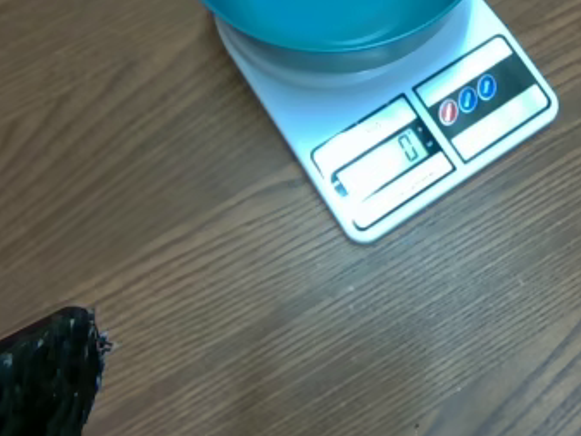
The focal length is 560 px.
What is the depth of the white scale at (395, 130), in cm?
34.9
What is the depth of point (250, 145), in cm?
35.0
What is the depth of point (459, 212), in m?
0.335
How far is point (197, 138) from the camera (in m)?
0.352
